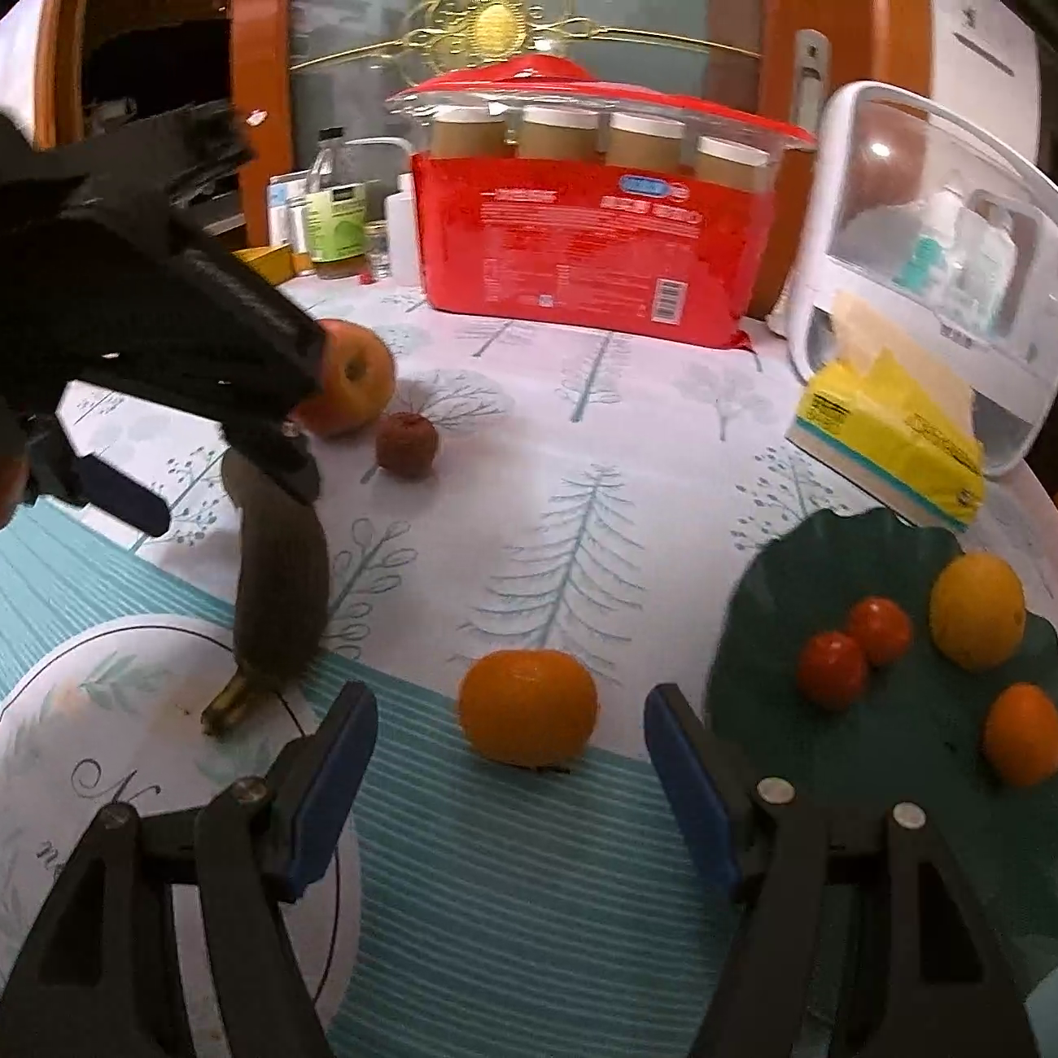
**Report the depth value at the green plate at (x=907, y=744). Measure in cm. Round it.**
14 centimetres

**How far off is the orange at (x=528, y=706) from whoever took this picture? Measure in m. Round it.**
0.13 metres

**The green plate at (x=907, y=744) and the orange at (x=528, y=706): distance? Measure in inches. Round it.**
6 inches

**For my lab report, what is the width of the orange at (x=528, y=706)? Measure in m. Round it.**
0.04 metres

